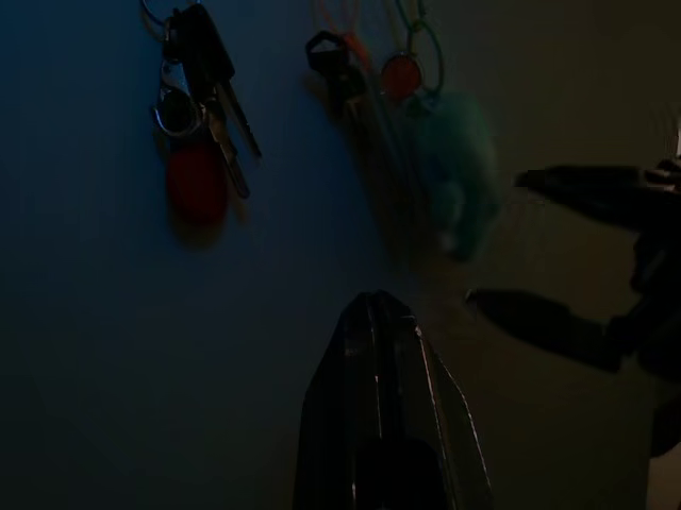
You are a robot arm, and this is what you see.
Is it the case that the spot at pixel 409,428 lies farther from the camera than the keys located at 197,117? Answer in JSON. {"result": false}
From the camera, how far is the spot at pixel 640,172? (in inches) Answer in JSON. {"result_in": 7.5}
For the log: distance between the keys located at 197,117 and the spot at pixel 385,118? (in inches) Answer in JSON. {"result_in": 4.3}
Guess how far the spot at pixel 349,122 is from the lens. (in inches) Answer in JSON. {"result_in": 9.5}
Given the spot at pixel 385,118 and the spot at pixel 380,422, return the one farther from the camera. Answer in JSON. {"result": "spot at pixel 385,118"}
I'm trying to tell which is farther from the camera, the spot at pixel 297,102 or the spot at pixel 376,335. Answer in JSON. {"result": "spot at pixel 297,102"}
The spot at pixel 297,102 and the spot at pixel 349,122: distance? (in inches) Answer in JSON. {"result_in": 1.3}
